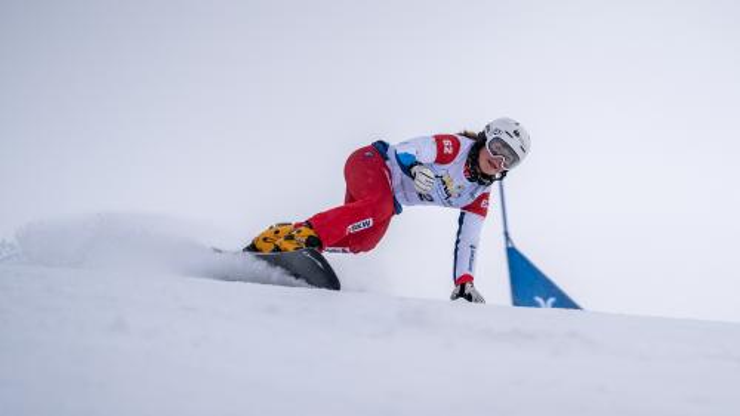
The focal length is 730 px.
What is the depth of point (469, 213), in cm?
415.0
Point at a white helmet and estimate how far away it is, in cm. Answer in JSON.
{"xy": [508, 141], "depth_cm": 386.9}
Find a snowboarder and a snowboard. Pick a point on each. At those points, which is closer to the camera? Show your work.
Snowboarder: pixel (413, 187), depth ≈ 417.0 cm
Snowboard: pixel (301, 267), depth ≈ 323.9 cm
Comparison: 323.9 < 417.0
Closer: snowboard
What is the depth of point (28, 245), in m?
3.215
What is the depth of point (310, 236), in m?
3.408
